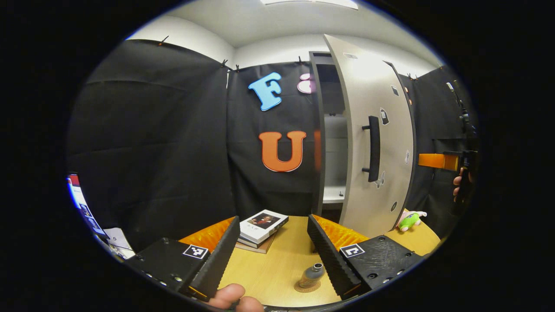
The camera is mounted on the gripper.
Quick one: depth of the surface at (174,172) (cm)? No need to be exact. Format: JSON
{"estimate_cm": 57}

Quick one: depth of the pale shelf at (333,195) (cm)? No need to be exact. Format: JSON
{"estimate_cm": 44}

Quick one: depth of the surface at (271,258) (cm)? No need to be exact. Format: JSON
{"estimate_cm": 44}

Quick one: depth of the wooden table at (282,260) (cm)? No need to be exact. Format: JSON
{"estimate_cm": 43}

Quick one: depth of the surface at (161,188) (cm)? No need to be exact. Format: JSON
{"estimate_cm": 49}

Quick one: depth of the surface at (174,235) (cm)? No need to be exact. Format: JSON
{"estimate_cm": 49}

